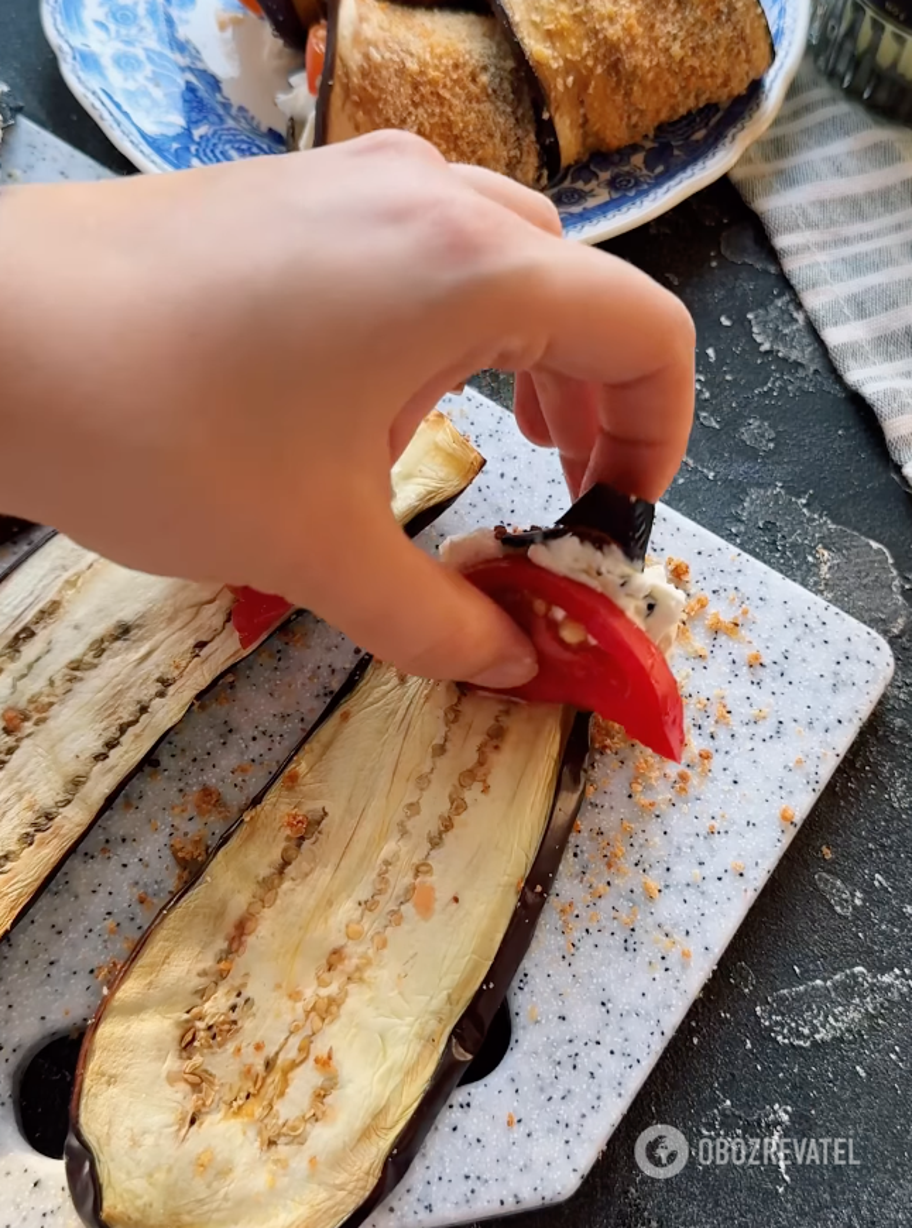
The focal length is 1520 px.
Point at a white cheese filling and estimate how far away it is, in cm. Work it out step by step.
Location: (590, 572)
Edges: (449, 538), (684, 606)
Size in pixels = √((684 − 449)² + (606 − 538)²) = 245 px
True size ≈ 4.8 cm
Distance = focal length × true size / size in pixels = 1520 × 4.8 / 245 = 29.8 cm
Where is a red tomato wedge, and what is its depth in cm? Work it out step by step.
Location: (583, 662)
Edges: (482, 563), (682, 741)
Size in pixels = √((682 − 482)² + (741 − 563)²) = 268 px
True size ≈ 5.3 cm
Distance = focal length × true size / size in pixels = 1520 × 5.3 / 268 = 30.1 cm
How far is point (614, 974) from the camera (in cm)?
30.4
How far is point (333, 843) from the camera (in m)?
0.312
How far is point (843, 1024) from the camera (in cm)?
31.2
